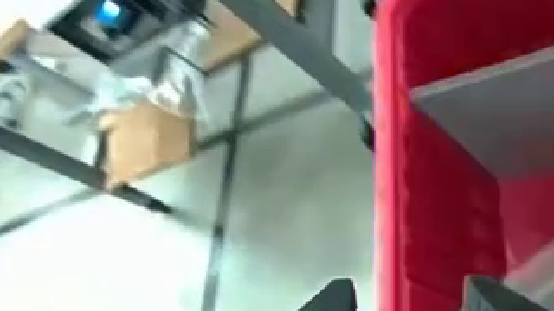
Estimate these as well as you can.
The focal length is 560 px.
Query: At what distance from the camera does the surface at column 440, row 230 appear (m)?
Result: 0.45 metres
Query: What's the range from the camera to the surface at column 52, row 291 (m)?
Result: 3.08 metres
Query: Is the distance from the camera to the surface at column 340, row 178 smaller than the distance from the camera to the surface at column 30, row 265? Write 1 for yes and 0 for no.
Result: 1
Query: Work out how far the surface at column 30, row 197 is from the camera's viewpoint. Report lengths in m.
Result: 3.83 metres
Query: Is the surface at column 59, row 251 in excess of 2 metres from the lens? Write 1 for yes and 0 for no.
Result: 1
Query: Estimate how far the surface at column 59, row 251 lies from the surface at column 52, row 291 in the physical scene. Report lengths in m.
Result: 0.24 metres
